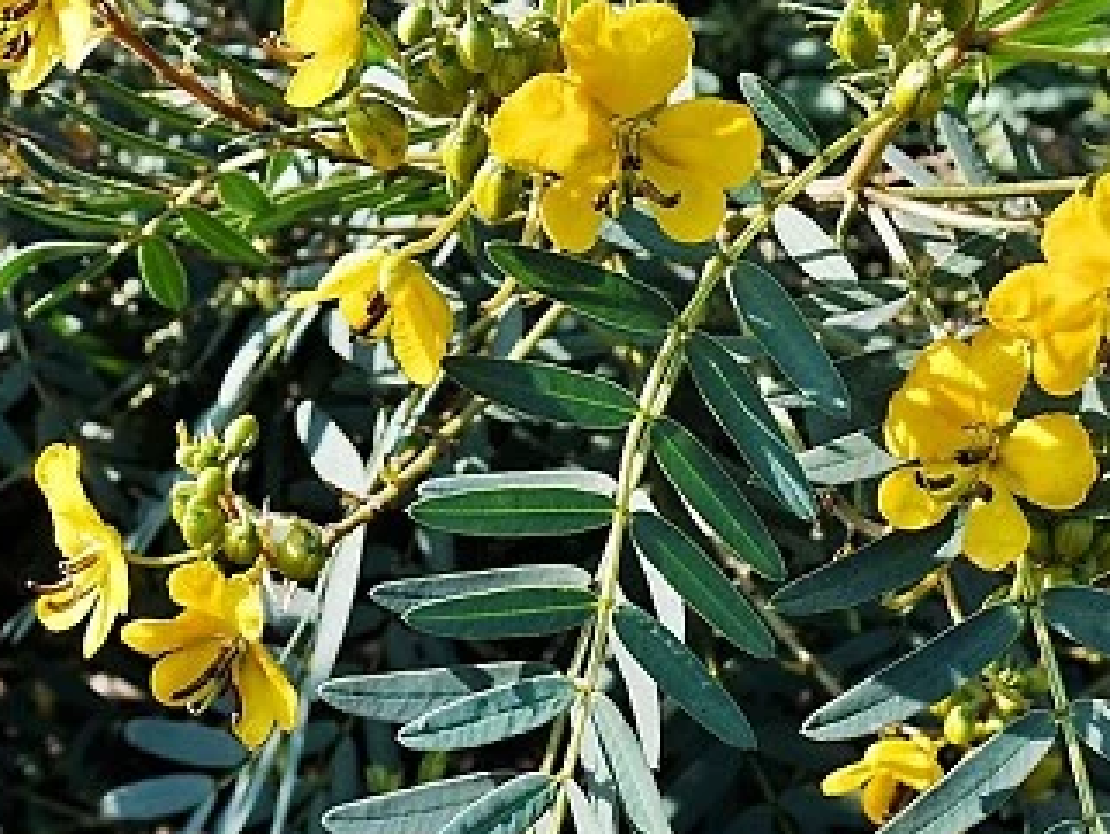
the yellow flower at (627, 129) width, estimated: 0.032 m
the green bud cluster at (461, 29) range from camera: 0.385 m
